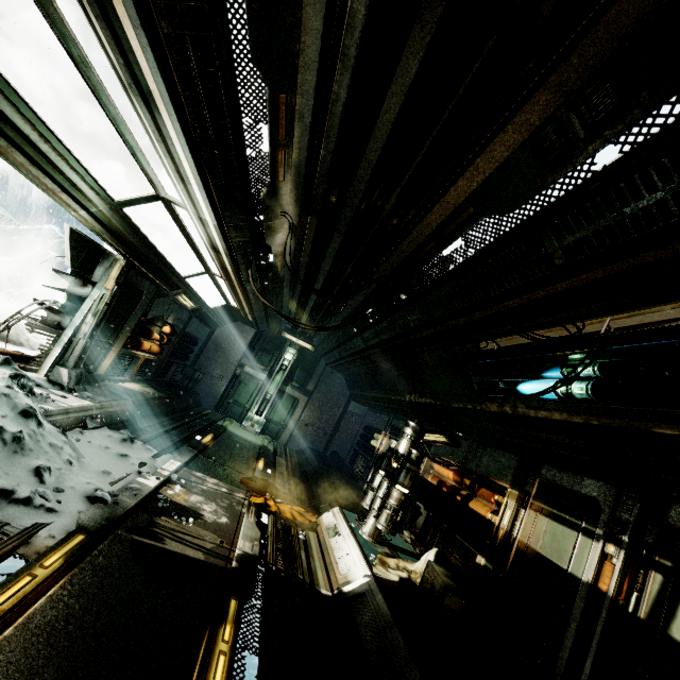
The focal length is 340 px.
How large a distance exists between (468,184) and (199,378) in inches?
524

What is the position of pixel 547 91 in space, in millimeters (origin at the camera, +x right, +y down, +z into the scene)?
(1324, -1582, 2168)

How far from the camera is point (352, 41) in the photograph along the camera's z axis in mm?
2705

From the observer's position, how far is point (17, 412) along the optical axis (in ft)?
14.1

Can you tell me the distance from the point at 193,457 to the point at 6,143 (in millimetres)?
6314

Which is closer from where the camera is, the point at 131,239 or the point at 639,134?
the point at 639,134

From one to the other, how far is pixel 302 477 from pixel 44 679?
909cm

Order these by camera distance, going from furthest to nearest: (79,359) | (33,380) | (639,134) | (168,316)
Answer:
(168,316), (79,359), (33,380), (639,134)

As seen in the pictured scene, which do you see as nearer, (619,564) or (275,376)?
(619,564)

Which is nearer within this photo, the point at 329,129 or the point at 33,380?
the point at 329,129

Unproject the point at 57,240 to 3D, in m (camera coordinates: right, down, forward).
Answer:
(-16.27, -5.73, 19.61)

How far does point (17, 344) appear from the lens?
31.1 feet

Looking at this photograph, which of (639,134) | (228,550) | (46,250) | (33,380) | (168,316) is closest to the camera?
(639,134)

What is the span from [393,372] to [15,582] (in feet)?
25.4

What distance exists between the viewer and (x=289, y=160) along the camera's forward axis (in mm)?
4023

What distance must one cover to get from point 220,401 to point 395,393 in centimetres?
890

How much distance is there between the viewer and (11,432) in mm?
3949

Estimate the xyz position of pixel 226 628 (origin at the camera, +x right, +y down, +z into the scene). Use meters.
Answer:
(-1.08, 2.76, 3.26)

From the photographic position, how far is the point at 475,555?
19.8ft

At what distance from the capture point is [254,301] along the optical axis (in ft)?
33.8

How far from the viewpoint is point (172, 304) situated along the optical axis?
988 centimetres

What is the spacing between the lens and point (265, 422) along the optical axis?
50.2 feet

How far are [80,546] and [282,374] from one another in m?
11.9
